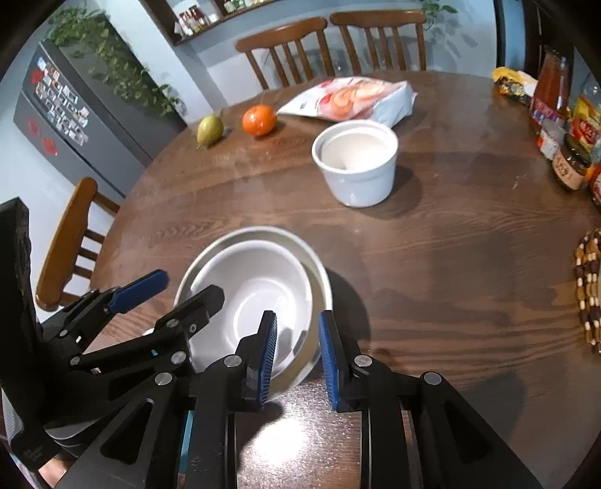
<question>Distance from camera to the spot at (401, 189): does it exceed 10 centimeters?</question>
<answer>Yes.</answer>
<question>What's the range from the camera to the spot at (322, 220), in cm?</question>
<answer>25.0 centimeters.</answer>
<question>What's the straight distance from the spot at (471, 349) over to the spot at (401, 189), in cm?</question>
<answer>18.3 centimeters.</answer>
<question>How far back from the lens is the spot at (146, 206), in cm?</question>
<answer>41.7 centimeters.</answer>
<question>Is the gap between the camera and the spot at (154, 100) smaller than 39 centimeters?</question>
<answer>No.</answer>
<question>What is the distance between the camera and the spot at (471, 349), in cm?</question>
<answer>14.5 centimeters.</answer>
